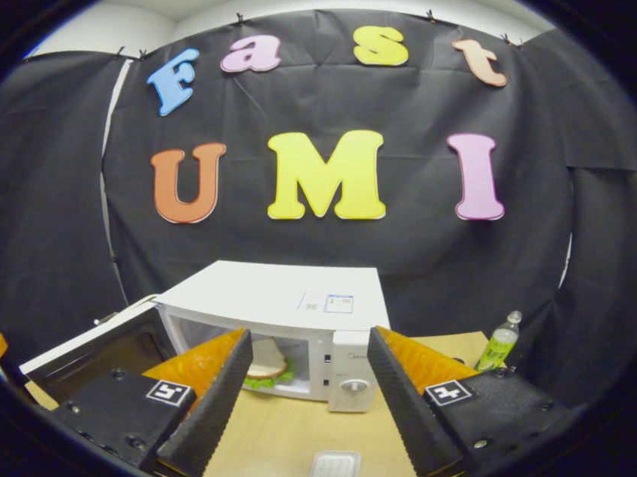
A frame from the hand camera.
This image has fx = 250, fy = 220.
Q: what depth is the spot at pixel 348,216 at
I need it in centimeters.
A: 71.2 centimeters
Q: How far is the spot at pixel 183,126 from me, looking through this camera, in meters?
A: 0.710 meters
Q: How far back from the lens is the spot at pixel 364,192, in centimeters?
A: 69.6 centimeters
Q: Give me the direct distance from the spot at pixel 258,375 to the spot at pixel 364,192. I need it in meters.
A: 0.605 meters
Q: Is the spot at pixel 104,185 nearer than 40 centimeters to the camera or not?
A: no
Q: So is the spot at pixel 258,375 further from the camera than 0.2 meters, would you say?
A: yes
